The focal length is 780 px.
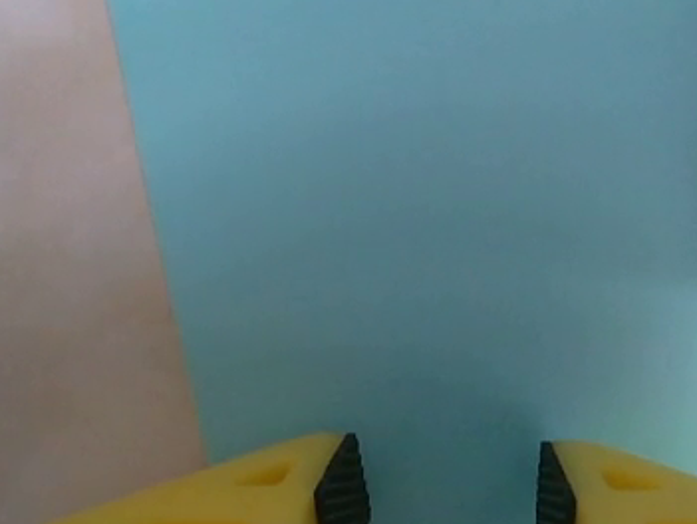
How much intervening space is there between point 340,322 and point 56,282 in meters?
0.031

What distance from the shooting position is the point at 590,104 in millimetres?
101

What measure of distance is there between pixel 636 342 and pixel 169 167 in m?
0.066

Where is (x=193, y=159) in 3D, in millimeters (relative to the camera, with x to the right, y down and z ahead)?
(-17, -11, 88)

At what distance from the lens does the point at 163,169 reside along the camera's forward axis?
0.088m

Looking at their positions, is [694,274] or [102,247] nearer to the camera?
[102,247]

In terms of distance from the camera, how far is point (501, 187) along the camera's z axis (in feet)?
0.323

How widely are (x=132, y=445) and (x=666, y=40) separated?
0.280 ft

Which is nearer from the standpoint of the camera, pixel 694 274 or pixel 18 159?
pixel 18 159

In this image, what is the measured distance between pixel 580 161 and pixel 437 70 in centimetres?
2.3

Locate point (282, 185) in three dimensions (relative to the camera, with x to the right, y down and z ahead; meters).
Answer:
(-0.007, -0.009, 0.091)

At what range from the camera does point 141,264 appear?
0.290 feet

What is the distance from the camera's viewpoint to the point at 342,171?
0.093 metres

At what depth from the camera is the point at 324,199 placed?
0.093 meters

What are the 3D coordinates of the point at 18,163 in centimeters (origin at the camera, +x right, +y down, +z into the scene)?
(-3.4, -1.0, 8.4)

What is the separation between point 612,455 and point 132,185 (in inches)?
2.34

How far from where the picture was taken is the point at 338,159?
3.64 inches

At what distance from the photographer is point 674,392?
0.357ft

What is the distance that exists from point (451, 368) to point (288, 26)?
0.046 metres

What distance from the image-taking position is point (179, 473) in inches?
3.62
